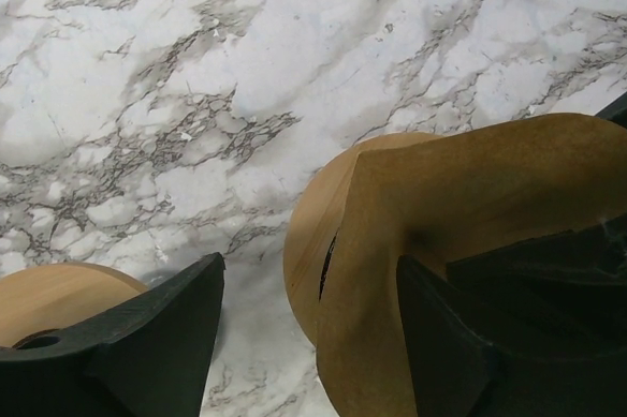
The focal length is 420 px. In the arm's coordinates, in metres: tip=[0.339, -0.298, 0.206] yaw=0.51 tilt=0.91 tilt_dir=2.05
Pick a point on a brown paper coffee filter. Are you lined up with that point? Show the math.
Brown paper coffee filter: at (440, 200)
Spot straight below the gripper: (310, 255)
Error right in the picture ≈ 0.043 m
Error up in the picture ≈ 0.022 m
Picture right, in the arm's axes = (cos(yaw), sin(yaw)) = (cos(0.51), sin(0.51)) = (0.873, 0.488)
Picture up, in the arm's axes = (-sin(yaw), cos(yaw)) = (-0.488, 0.873)
Move = error right × picture right + error up × picture up = 0.043 × (0.873, 0.488) + 0.022 × (-0.488, 0.873) = (0.027, 0.040) m
Goal = tip + move = (0.339, -0.298) + (0.027, 0.040) = (0.366, -0.258) m
Distance to move = √(0.027² + 0.040²) = 0.048 m
Lined up (within 0.02 m)? 0.048 ≥ 0.02, so no
